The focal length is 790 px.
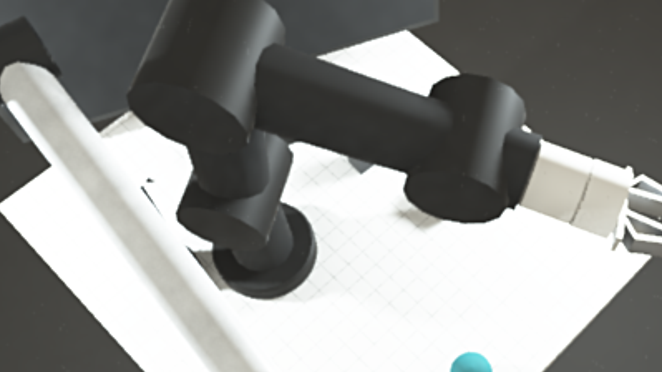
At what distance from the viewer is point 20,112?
66.2cm

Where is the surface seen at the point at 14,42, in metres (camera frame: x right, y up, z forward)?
(-0.241, 0.109, 0.669)

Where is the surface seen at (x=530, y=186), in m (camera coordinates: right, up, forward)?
(0.199, 0.000, 0.774)

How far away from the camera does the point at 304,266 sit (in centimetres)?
109.6

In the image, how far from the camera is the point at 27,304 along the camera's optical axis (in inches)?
79.91

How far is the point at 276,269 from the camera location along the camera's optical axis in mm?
1097

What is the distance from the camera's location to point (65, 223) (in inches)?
47.58

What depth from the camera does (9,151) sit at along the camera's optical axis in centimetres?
225.0

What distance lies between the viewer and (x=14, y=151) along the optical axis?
2249 mm

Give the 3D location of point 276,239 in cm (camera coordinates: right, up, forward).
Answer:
(-6.8, -7.0, 104.2)

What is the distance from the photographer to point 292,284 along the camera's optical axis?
1.096 metres

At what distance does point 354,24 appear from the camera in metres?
1.166
